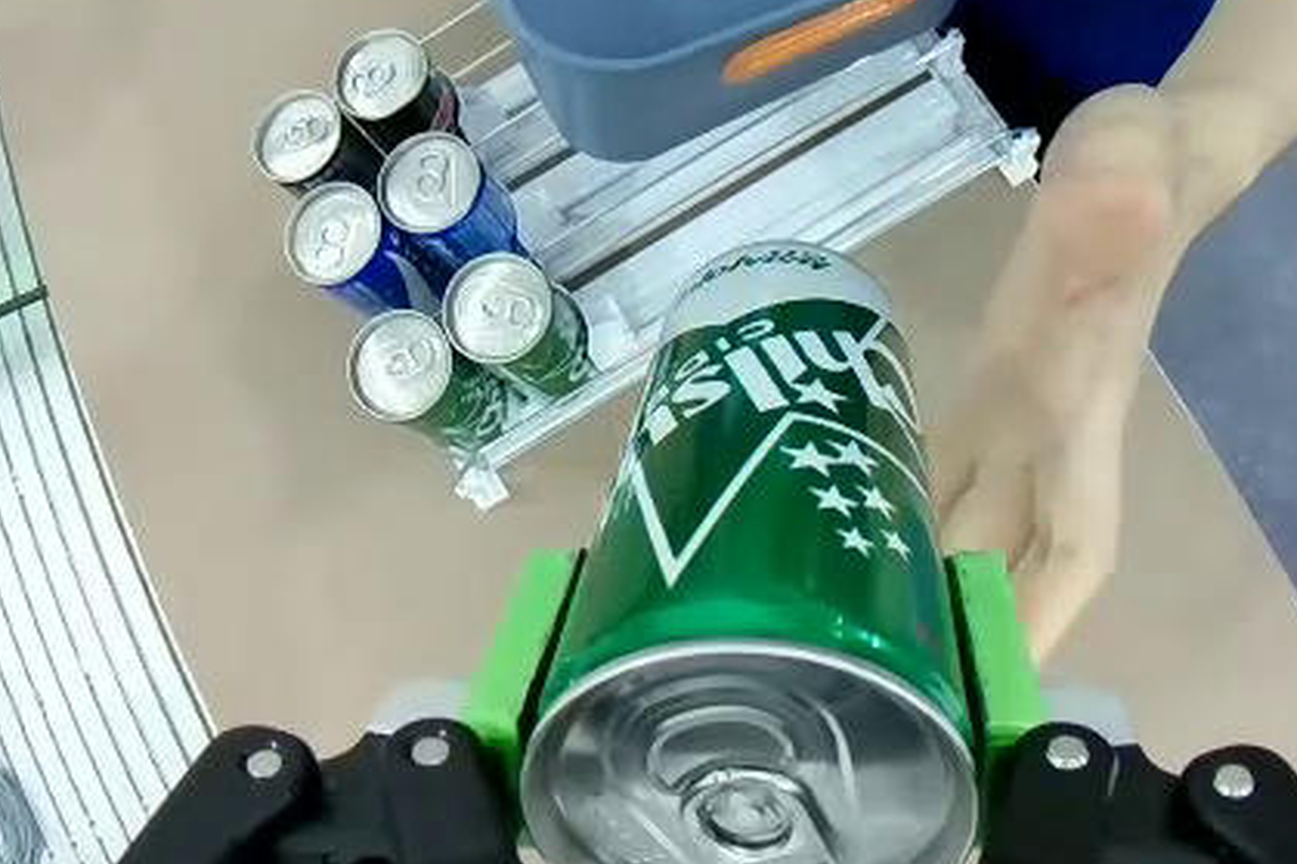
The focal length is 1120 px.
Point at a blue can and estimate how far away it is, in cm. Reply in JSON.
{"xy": [438, 190], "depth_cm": 52.1}
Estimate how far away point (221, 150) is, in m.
0.69
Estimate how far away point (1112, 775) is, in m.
0.10
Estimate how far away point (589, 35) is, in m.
0.43
